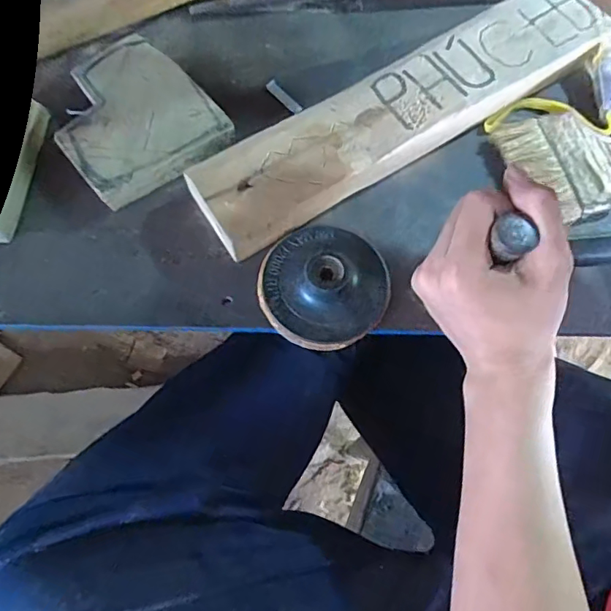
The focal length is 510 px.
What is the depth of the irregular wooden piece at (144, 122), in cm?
39.3
